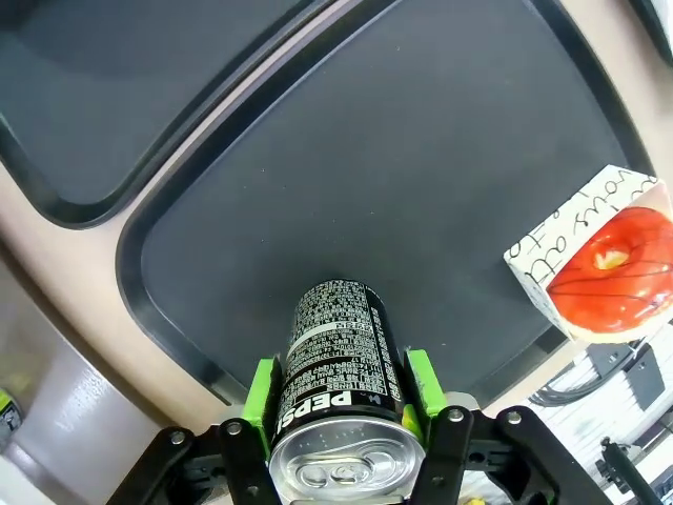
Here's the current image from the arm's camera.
**Question:** the spot at pixel <42, 255> or the spot at pixel <452, 401> nearer to camera
[A] the spot at pixel <452, 401>
[B] the spot at pixel <42, 255>
**Answer:** A

**Question:** What's the depth to the spot at pixel <365, 388>?
[A] 238 millimetres
[B] 110 millimetres
[C] 51 millimetres
**Answer:** B

**Question:** Find the real distance, not the image one, between the spot at pixel <404, 421> and the spot at pixel <29, 265>.
[A] 283 millimetres
[B] 193 millimetres
**Answer:** A

**Question:** Do you think the spot at pixel <404, 421> or the spot at pixel <140, 84> is closer to the camera?
[A] the spot at pixel <140, 84>
[B] the spot at pixel <404, 421>
**Answer:** B

**Question:** How far from the spot at pixel <42, 255> is the spot at pixel <557, 87>?
[A] 235 millimetres
[B] 370 millimetres
**Answer:** B

